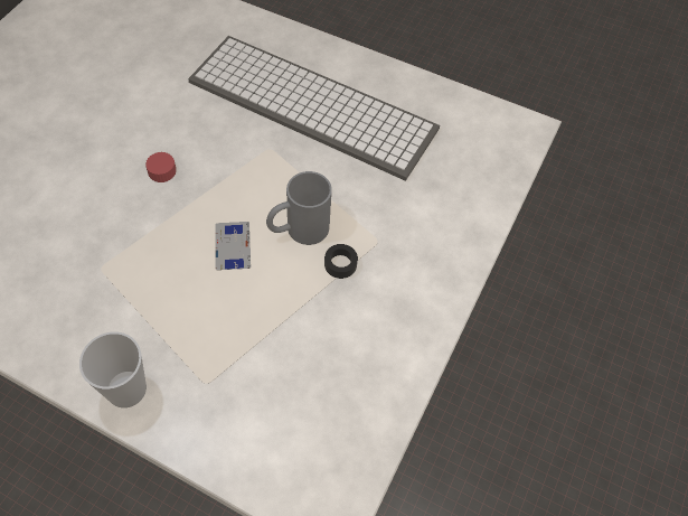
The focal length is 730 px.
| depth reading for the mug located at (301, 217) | 1067 millimeters |
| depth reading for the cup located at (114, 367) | 983 millimeters |
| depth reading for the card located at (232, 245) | 1119 millimeters |
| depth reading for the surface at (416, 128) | 1242 millimeters |
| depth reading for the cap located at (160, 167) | 1166 millimeters |
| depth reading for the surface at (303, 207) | 1043 millimeters |
